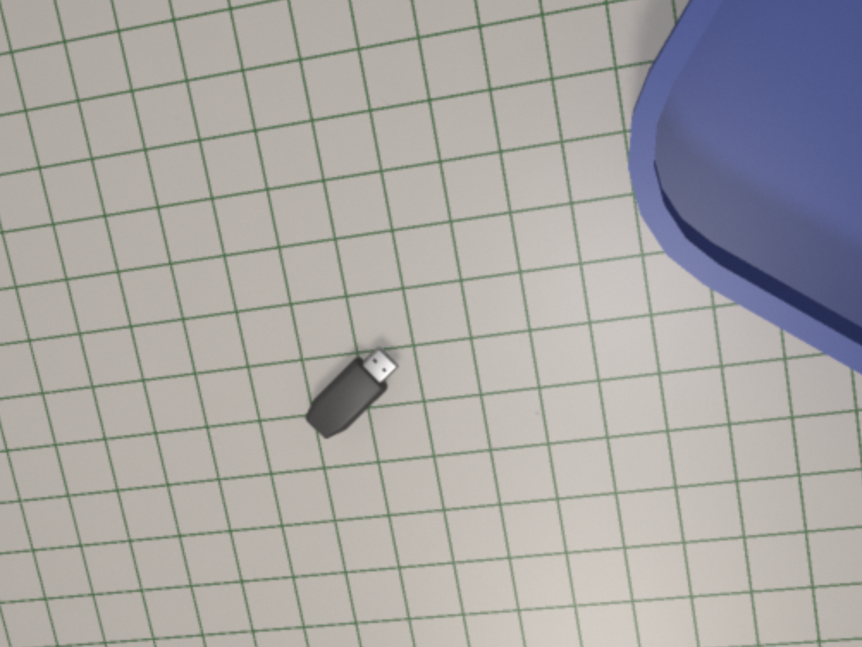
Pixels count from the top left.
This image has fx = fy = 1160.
For the fingertips to be even with the plug, the arm must advance 151 millimetres.
For the fingertips to be even with the spot at pixel [387, 369], the arm must advance 154 millimetres.
For the fingertips to be even with the spot at pixel [105, 365], the arm must advance 171 millimetres.
To line the gripper up with the plug, it needs to move 17 millimetres to the left.
